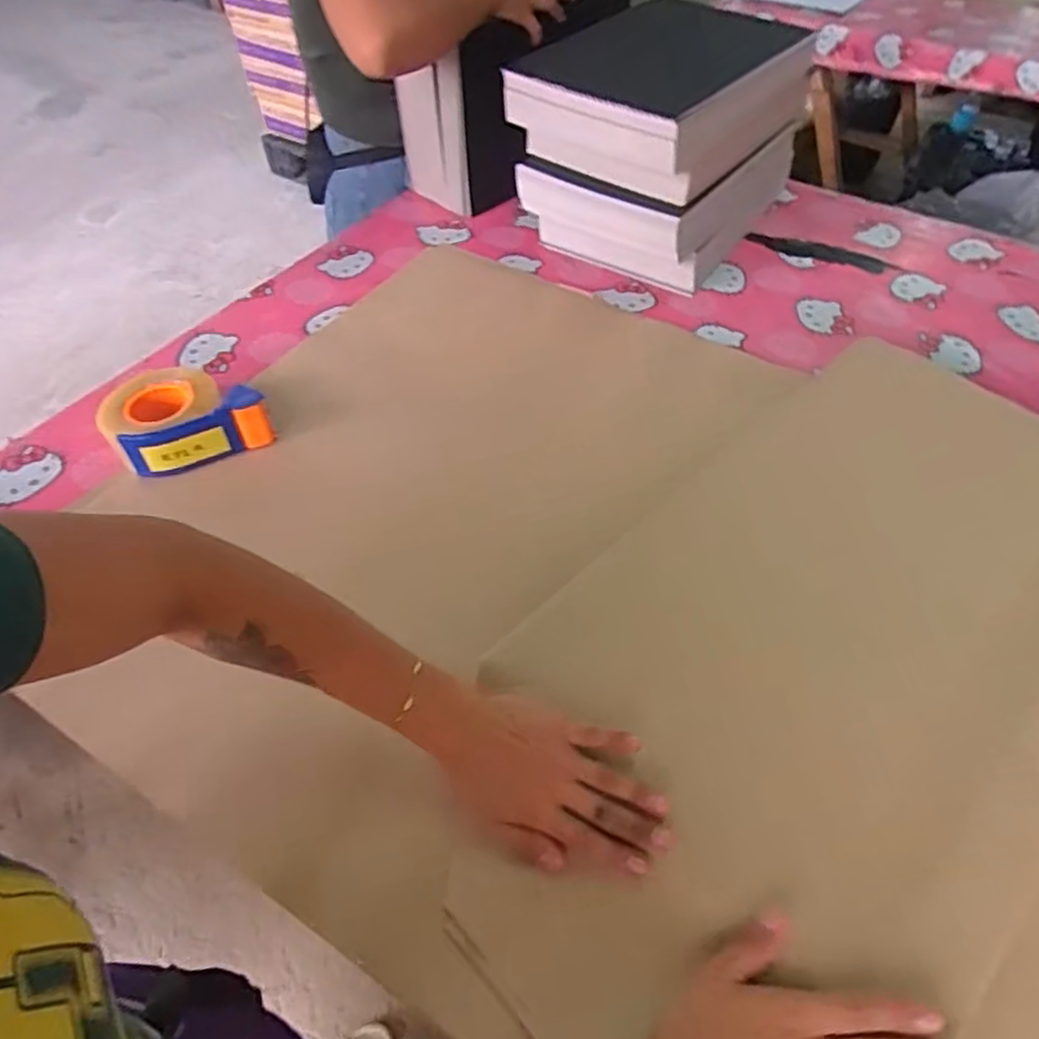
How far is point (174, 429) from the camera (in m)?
0.725
